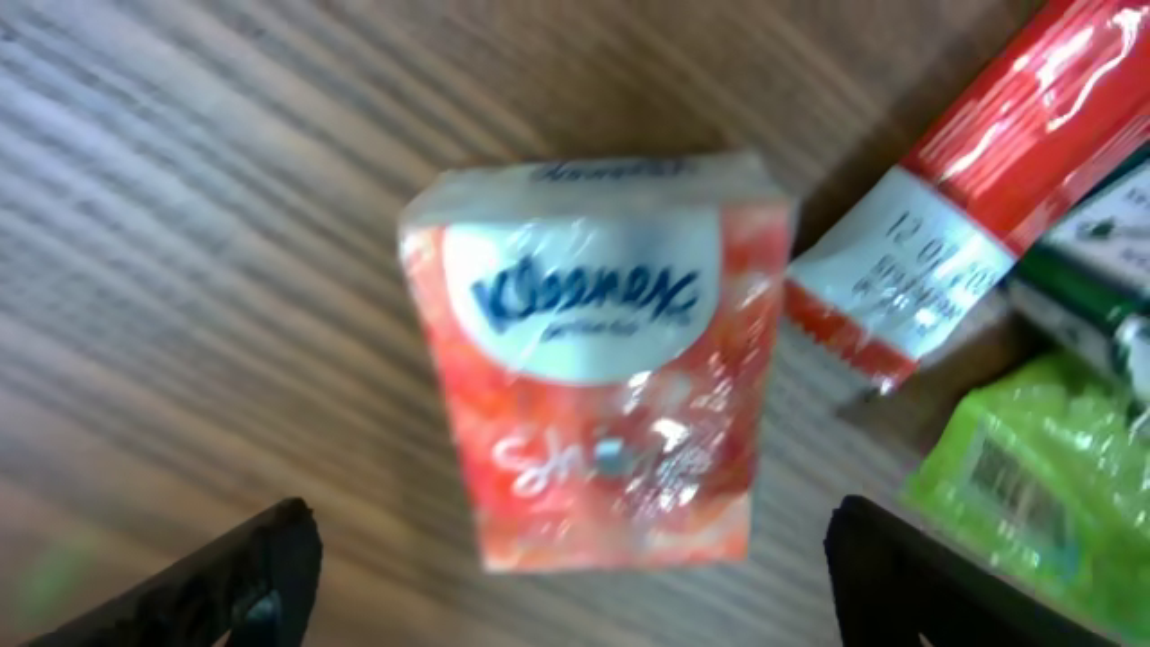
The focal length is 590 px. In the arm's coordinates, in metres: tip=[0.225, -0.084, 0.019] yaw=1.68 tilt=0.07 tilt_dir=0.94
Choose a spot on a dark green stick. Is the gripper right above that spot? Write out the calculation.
Dark green stick: at (1088, 290)
Spot straight below the gripper: (569, 508)
Gap right in the picture ≈ 0.082 m
Gap up in the picture ≈ 0.036 m
Picture right, in the arm's axes = (cos(yaw), sin(yaw)) = (cos(1.68), sin(1.68)) = (-0.109, 0.994)
Picture up, in the arm's axes = (-sin(yaw), cos(yaw)) = (-0.994, -0.109)
Move = gap right × picture right + gap up × picture up = 0.082 × (-0.109, 0.994) + 0.036 × (-0.994, -0.109) = (-0.045, 0.078) m
Target = tip + move = (0.225, -0.084) + (-0.045, 0.078) = (0.180, -0.006) m
Length of the move = √((-0.045)² + 0.078²) = 0.090 m
Lined up (within 0.02 m)? 0.090 ≥ 0.02, so no
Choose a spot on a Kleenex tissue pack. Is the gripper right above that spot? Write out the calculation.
Kleenex tissue pack: at (602, 362)
Spot straight below the gripper: (569, 508)
Gap right in the picture ≈ 0.004 m
Gap up in the picture ≈ 0.030 m
Picture right, in the arm's axes = (cos(yaw), sin(yaw)) = (cos(1.68), sin(1.68)) = (-0.109, 0.994)
Picture up, in the arm's axes = (-sin(yaw), cos(yaw)) = (-0.994, -0.109)
Move = gap right × picture right + gap up × picture up = 0.004 × (-0.109, 0.994) + 0.030 × (-0.994, -0.109) = (-0.030, 0.001) m
Target = tip + move = (0.225, -0.084) + (-0.030, 0.001) = (0.195, -0.083) m
Length of the move = √((-0.030)² + 0.001²) = 0.030 m
Lined up (within 0.02 m)? 0.030 ≥ 0.02, so no
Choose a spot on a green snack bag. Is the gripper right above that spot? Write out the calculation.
Green snack bag: at (1034, 469)
Spot straight below the gripper: (569, 508)
Gap right in the picture ≈ 0.097 m
Gap up in the picture ≈ -0.009 m, ignoring height (the point only appears above the landing spot because of the viewpoint)
Picture right, in the arm's axes = (cos(yaw), sin(yaw)) = (cos(1.68), sin(1.68)) = (-0.109, 0.994)
Picture up, in the arm's axes = (-sin(yaw), cos(yaw)) = (-0.994, -0.109)
Move = gap right × picture right + gap up × picture up = 0.097 × (-0.109, 0.994) + (-0.009) × (-0.994, -0.109) = (-0.002, 0.097) m
Target = tip + move = (0.225, -0.084) + (-0.002, 0.097) = (0.223, 0.013) m
Length of the move = √((-0.002)² + 0.097²) = 0.097 m
Lined up (within 0.02 m)? 0.097 ≥ 0.02, so no
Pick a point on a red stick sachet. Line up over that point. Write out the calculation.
Red stick sachet: at (971, 180)
Spot straight below the gripper: (569, 508)
Gap right in the picture ≈ 0.063 m
Gap up in the picture ≈ 0.051 m
Picture right, in the arm's axes = (cos(yaw), sin(yaw)) = (cos(1.68), sin(1.68)) = (-0.109, 0.994)
Picture up, in the arm's axes = (-sin(yaw), cos(yaw)) = (-0.994, -0.109)
Move = gap right × picture right + gap up × picture up = 0.063 × (-0.109, 0.994) + 0.051 × (-0.994, -0.109) = (-0.058, 0.057) m
Target = tip + move = (0.225, -0.084) + (-0.058, 0.057) = (0.167, -0.027) m
Length of the move = √((-0.058)² + 0.057²) = 0.081 m
Lined up to begin with (within 0.02 m)? 0.081 ≥ 0.02, so no
